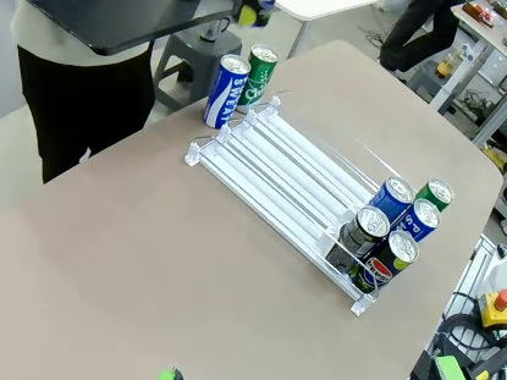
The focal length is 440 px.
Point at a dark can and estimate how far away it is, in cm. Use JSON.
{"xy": [367, 229], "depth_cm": 60.2}
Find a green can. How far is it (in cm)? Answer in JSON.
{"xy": [264, 58], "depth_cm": 73.1}
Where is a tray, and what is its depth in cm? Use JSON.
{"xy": [117, 6], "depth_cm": 66.7}
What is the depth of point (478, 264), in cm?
106.3
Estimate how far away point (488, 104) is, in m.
2.984
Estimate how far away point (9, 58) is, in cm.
182.4
